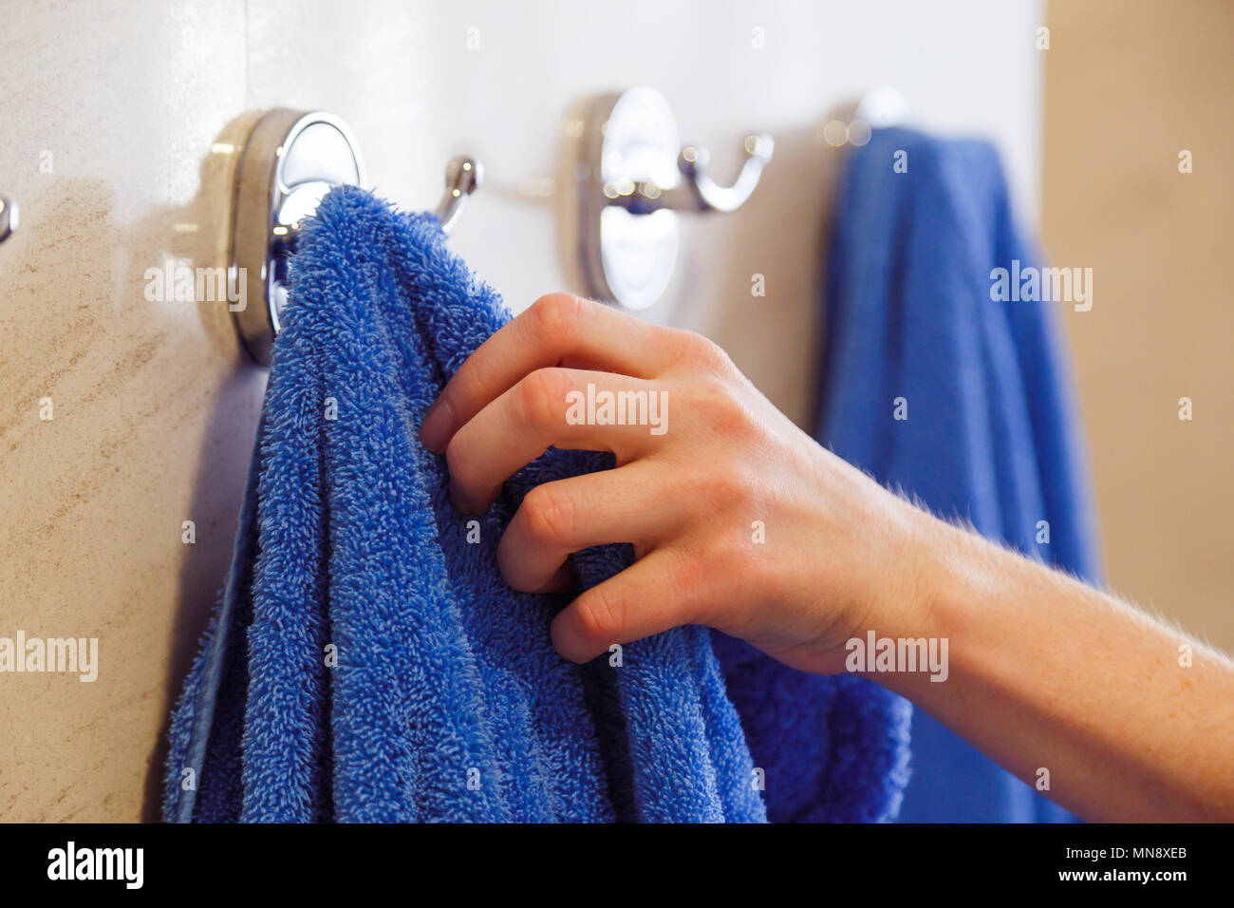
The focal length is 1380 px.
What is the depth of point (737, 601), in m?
0.396
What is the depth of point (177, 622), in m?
0.382
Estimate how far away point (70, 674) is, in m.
0.344
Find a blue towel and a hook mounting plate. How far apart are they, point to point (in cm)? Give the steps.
Blue towel: pixel (430, 608), depth ≈ 35.6 cm
Hook mounting plate: pixel (279, 209), depth ≈ 38.6 cm
Gap in the image plane ≈ 11.8 cm
Depth gap = 38.6 - 35.6 = 3.0 cm
Distance = √(gap in the image plane² + depth gap²) = √(11.8² + 3.0²) = 12.2 cm
